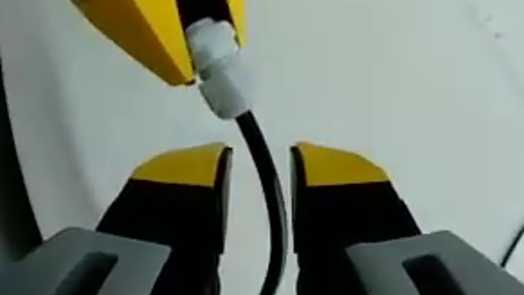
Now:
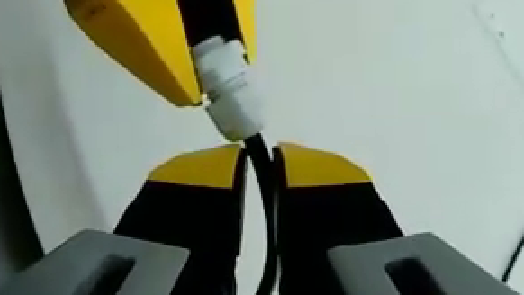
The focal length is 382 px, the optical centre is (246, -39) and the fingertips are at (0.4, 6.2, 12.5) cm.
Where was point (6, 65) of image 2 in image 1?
[10, 61]
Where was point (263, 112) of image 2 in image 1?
[252, 91]
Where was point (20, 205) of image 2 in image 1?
[20, 198]
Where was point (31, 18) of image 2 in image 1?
[36, 18]
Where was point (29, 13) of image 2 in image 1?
[34, 13]
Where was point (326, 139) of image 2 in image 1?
[334, 137]
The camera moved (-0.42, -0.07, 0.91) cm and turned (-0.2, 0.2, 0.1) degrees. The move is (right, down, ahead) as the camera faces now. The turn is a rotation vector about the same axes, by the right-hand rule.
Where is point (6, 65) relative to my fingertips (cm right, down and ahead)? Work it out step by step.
Same point in image 1: (10, 61)
Lens distortion: too large to triangulate
Depth ≈ 24.7 cm
Right of the camera ≈ -18.7 cm
Down from the camera ≈ 8.1 cm
From the fingertips = (right, down, depth) − fingertips = (-18.7, 8.1, 24.7) − (0.4, 6.2, 12.5) = (-19.1, 1.9, 12.2) cm
Would the fingertips close on that exact spot? no
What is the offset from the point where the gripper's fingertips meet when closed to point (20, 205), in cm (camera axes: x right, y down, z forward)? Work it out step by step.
Same point in image 1: (20, 198)
Lens distortion: too large to triangulate
Depth ≈ 19.5 cm
Right of the camera ≈ -16.1 cm
Down from the camera ≈ 17.5 cm
From the fingertips = (right, down, depth) − fingertips = (-16.1, 17.5, 19.5) − (0.4, 6.2, 12.5) = (-16.5, 11.3, 7.0) cm
Would the fingertips close on that exact spot? no
